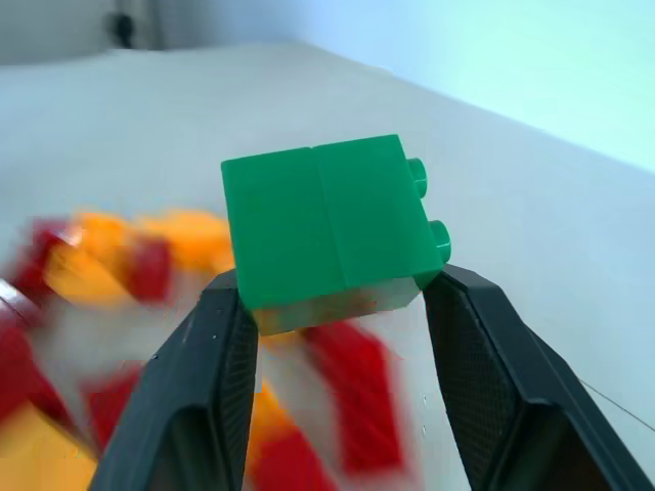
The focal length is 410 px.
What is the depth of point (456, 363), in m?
0.074
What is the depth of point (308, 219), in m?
0.081
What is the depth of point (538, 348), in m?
0.063
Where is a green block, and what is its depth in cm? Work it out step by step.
Location: (335, 240)
Edge pixels: (234, 249), (426, 217)
Span in pixels = √((426 - 234)² + (249 - 217)²) = 195 px
True span ≈ 3.9 cm
Depth = focal length · true span / span in pixels = 410 · 3.9 / 195 = 8.2 cm
